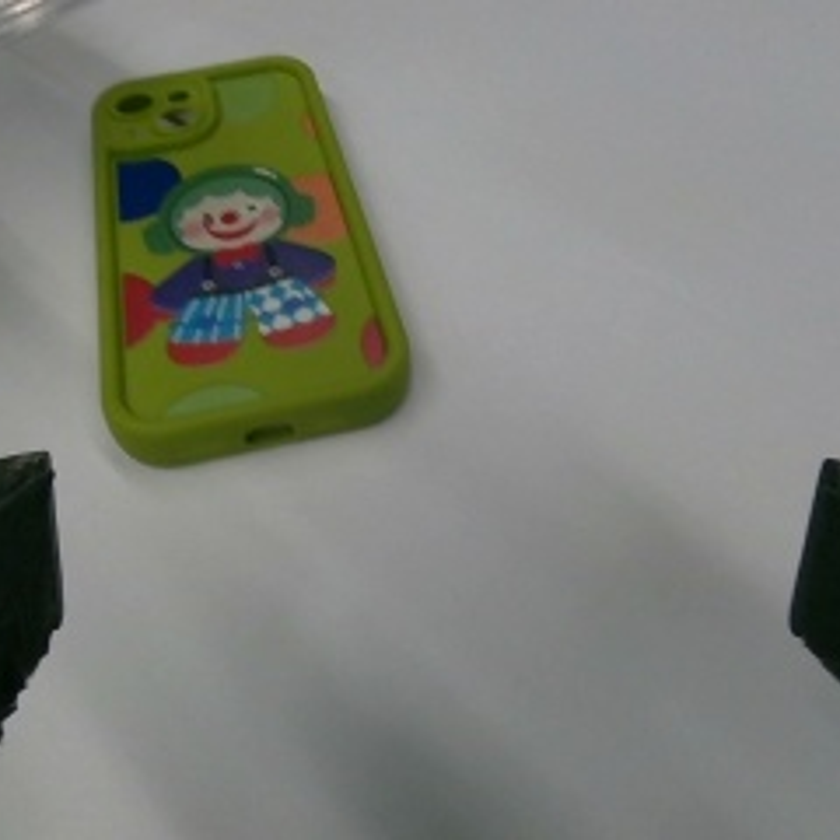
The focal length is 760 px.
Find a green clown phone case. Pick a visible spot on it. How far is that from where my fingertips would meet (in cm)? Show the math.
Where the fingertips would meet: pixel (410, 464), depth ≈ 11.2 cm
Green clown phone case: pixel (253, 341), depth ≈ 19.0 cm
Forward = object depth - fingertip depth = 19.0 - 11.2 = 7.8 cm
Right of the fingertips ≈ -3.3 cm
Down from the fingertips ≈ -2.6 cm
Distance = √(forward² + right² + down²) = √(7.8² + (-3.3)² + (-2.6)²) = 8.9 cm
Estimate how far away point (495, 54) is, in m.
0.28
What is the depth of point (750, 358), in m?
0.19
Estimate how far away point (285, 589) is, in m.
0.16
